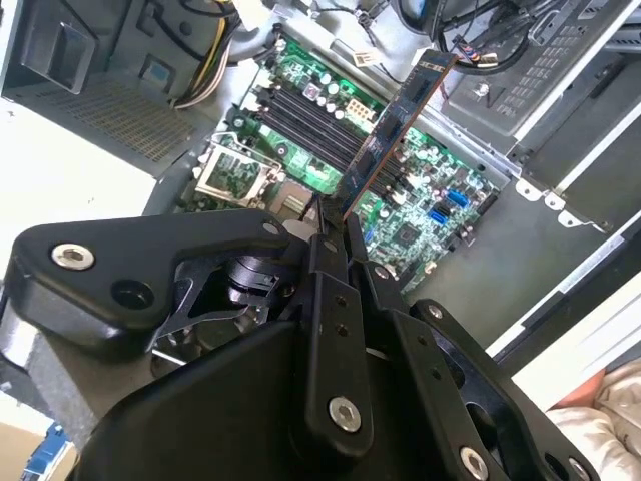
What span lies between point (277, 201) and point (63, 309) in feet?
1.031

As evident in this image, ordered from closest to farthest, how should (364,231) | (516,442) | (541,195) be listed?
(516,442) → (541,195) → (364,231)

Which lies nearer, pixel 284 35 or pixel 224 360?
pixel 224 360

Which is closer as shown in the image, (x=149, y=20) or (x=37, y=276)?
(x=37, y=276)

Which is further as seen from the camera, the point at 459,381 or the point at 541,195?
the point at 541,195

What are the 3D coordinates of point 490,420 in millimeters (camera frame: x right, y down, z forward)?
(39, 41, 90)

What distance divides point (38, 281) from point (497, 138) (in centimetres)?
24.3

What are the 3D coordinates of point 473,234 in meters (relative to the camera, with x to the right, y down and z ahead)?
(0.149, -0.004, 0.382)

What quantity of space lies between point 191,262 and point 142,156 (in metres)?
0.168

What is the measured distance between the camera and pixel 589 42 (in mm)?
204

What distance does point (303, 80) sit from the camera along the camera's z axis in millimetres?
325

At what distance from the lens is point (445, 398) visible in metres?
0.075

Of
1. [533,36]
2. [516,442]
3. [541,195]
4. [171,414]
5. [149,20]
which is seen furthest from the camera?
[149,20]

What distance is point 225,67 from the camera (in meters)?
0.327

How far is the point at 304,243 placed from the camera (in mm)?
127

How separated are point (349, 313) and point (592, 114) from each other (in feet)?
1.121

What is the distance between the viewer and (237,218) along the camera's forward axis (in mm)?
109

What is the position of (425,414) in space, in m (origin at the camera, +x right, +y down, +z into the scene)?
(0.019, 0.031, 0.070)

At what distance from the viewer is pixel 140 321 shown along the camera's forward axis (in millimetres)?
65

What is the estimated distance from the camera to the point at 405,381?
0.080m

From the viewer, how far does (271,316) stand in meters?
0.109

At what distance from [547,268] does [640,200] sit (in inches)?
2.88
